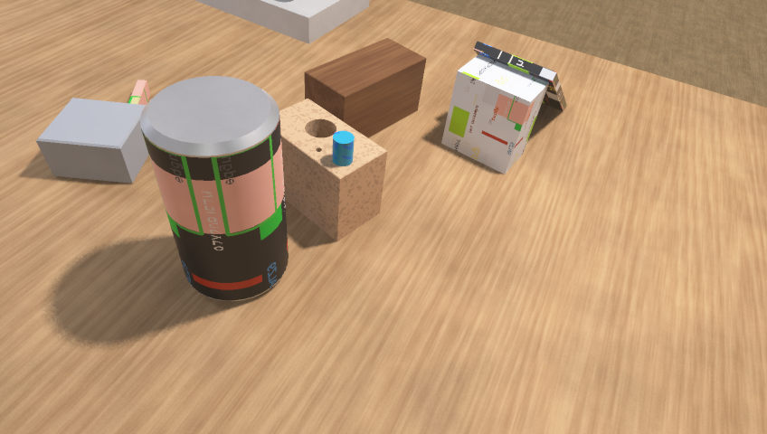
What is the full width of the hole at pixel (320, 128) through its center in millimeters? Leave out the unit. 22
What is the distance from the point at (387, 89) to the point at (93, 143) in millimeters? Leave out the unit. 225
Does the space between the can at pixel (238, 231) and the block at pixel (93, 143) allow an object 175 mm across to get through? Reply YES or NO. NO
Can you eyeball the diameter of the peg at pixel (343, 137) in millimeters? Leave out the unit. 13
